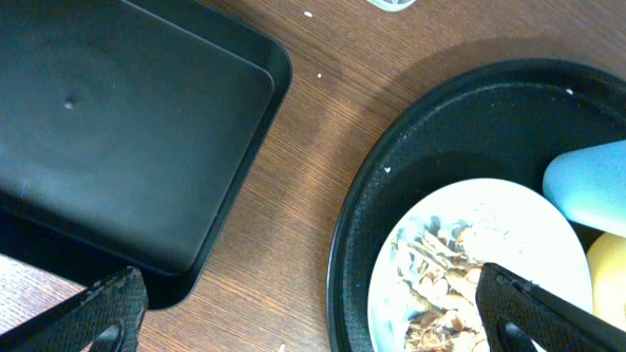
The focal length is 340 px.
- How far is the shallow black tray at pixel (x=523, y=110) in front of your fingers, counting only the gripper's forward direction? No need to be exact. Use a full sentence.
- The approach depth from the fingertips to the shallow black tray at pixel (x=523, y=110) is about 21 cm.
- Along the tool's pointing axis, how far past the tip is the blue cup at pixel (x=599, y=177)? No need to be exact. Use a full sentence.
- The blue cup at pixel (x=599, y=177) lies ahead of the gripper tips, along the gripper axis, by 14 cm.
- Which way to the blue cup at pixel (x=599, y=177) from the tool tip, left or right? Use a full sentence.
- The lateral correction needed for the blue cup at pixel (x=599, y=177) is to the right.
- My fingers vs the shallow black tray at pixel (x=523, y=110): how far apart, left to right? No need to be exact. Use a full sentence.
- I need to move sideways to line up with the shallow black tray at pixel (x=523, y=110), and the move is 18 cm right.
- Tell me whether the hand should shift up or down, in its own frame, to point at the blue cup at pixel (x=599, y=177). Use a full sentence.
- In the end effector's frame, the vertical direction toward the blue cup at pixel (x=599, y=177) is down.
